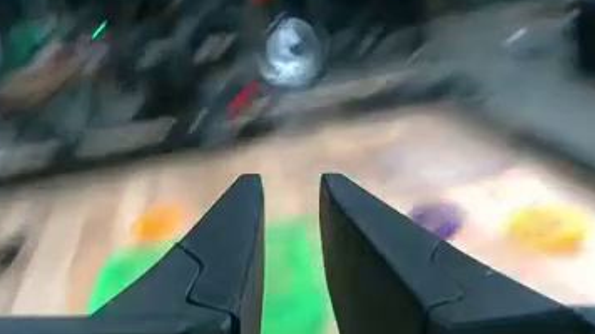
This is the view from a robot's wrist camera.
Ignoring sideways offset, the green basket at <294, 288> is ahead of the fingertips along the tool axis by 232 mm.
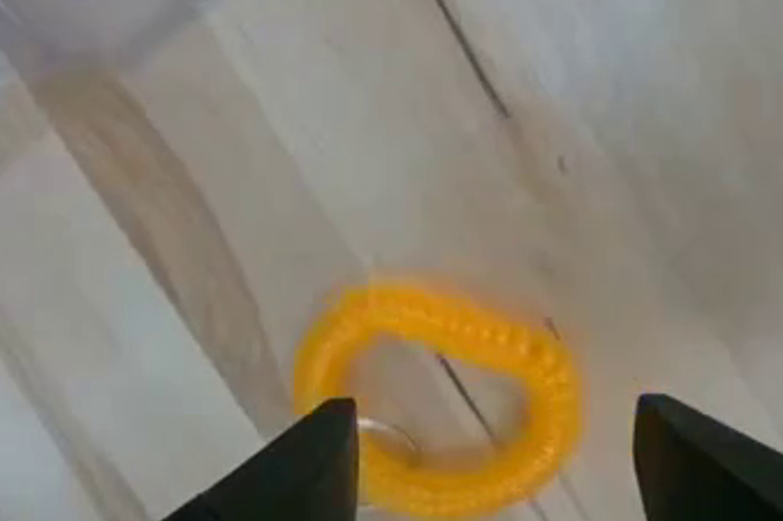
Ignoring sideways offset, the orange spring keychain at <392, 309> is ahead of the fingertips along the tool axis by 38 mm.
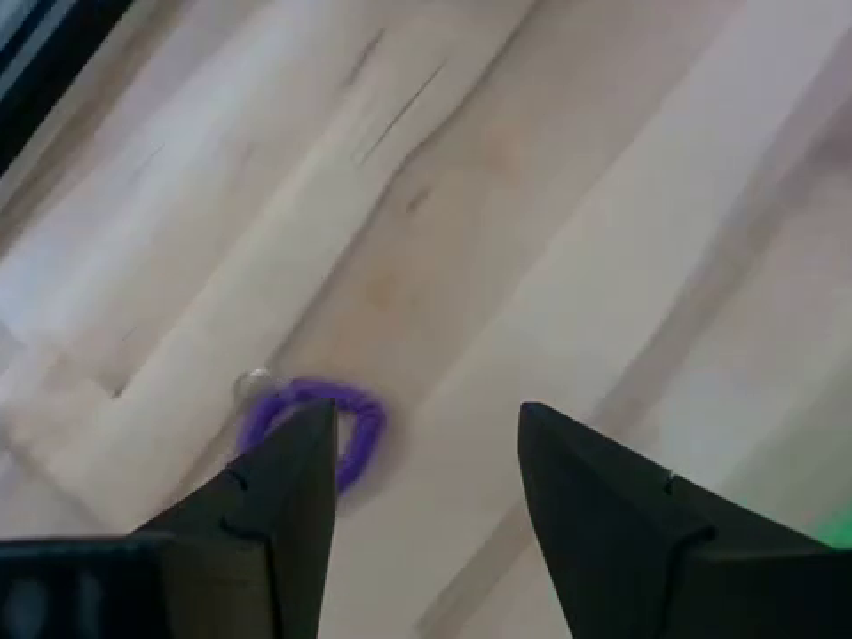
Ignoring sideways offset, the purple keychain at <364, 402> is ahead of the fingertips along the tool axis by 78 mm.
